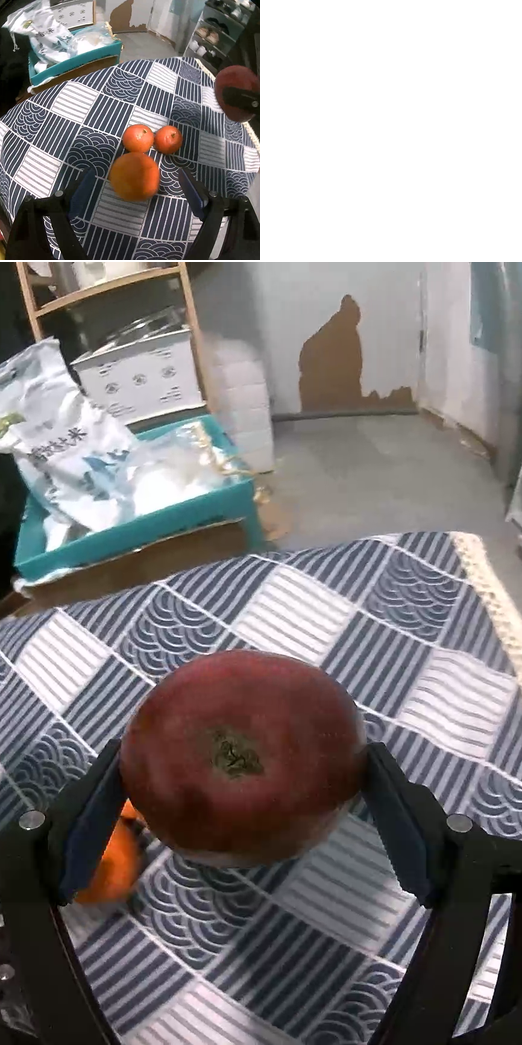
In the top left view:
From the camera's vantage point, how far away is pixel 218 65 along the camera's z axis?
70.0 centimetres

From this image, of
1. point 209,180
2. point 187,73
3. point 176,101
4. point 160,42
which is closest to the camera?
point 209,180

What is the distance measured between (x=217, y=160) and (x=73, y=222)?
283mm

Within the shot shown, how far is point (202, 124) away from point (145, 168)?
182 mm

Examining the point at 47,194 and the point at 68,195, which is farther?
the point at 47,194

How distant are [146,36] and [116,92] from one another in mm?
1550

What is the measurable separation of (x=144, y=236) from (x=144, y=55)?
1.230 m

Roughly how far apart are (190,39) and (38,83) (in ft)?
3.770

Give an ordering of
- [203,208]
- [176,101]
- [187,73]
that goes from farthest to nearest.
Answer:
[187,73]
[176,101]
[203,208]

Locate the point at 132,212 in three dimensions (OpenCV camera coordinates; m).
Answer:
(0.001, 0.120, 0.148)

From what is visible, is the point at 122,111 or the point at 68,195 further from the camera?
the point at 122,111

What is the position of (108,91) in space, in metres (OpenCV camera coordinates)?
(-0.044, -0.077, 0.234)

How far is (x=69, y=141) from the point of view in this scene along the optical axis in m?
0.186

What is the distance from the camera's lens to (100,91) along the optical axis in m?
0.230

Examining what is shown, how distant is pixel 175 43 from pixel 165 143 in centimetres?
144.7

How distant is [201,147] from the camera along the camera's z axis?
21.2cm

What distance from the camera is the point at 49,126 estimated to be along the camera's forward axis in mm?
188

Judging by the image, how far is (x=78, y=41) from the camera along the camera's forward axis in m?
0.332

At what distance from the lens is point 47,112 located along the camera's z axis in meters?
0.194

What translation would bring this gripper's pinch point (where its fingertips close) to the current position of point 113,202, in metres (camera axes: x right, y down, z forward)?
(-0.031, 0.065, 0.026)

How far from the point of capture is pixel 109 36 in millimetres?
336

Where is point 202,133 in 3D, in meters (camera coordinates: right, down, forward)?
(0.151, 0.006, 0.226)

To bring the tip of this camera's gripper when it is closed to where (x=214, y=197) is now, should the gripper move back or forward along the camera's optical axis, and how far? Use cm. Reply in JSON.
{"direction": "back", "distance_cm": 6.9}

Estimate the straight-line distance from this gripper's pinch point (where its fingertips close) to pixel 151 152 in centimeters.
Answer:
7.7

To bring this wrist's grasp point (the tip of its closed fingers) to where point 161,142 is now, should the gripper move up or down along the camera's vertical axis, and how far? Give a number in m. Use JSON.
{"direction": "up", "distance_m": 0.022}

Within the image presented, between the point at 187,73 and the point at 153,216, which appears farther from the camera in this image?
the point at 187,73

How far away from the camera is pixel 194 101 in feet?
0.854
